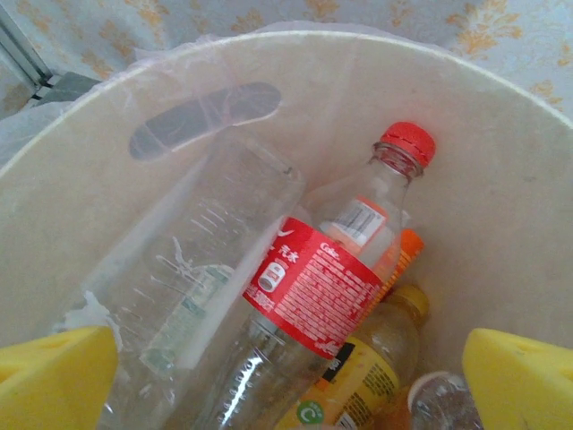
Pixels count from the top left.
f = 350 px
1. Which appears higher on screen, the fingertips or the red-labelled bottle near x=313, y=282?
The red-labelled bottle near x=313, y=282
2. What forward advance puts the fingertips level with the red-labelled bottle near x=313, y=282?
2 in
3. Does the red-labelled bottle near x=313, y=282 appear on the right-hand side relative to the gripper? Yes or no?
Yes
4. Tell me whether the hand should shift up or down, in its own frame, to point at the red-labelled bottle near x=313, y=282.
Down
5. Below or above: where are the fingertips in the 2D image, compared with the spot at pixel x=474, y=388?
Above
